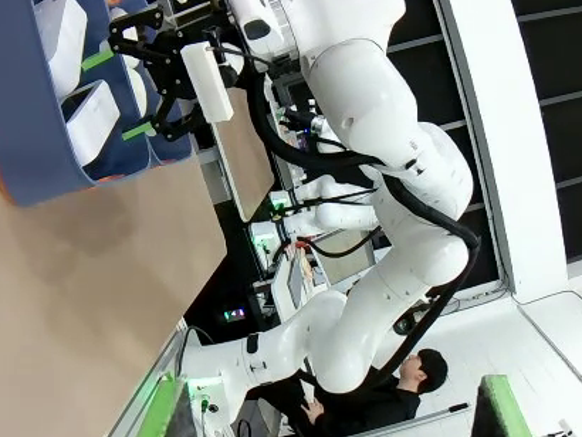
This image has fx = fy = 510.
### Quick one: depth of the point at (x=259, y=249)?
2.11 m

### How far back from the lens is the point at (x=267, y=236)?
2.21 m

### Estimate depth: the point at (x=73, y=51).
0.49 m

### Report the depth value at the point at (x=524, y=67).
3.30 m

